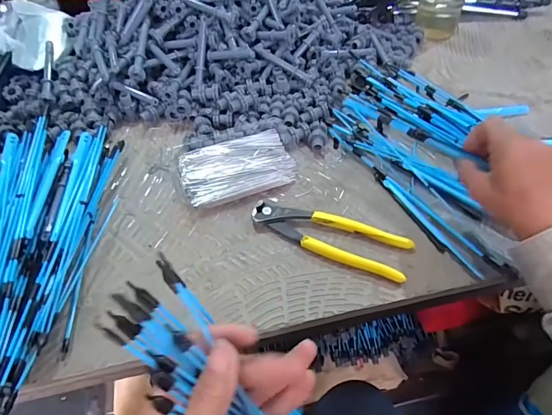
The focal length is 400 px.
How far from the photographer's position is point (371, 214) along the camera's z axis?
0.439m

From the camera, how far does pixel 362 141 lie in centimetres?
49.6

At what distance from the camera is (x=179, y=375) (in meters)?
0.216

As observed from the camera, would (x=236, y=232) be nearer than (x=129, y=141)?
Yes

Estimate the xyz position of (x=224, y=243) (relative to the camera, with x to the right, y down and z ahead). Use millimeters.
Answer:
(-54, 38, 419)

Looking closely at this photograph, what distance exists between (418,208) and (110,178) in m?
0.355

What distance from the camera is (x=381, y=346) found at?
867mm

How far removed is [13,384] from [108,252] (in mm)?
142

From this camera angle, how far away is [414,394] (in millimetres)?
1020

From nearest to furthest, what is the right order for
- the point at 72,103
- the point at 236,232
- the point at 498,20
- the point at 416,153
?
the point at 236,232, the point at 416,153, the point at 72,103, the point at 498,20

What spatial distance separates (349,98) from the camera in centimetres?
53.4

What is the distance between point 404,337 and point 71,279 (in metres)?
0.699

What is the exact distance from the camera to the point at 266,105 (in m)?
0.530

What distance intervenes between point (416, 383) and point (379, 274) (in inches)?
31.27

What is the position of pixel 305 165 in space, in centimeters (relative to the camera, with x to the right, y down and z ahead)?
(3.6, -5.0, 48.3)

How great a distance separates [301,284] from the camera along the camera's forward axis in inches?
15.32

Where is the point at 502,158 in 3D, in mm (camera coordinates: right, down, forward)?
(193, -41, 340)

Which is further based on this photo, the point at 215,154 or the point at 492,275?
the point at 215,154

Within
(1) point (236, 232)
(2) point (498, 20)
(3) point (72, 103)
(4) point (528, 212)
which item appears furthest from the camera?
(2) point (498, 20)

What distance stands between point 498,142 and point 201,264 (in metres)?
0.296

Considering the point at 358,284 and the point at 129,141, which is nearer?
the point at 358,284

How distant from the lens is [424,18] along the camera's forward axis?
0.641 metres

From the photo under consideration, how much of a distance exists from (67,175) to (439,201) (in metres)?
0.406
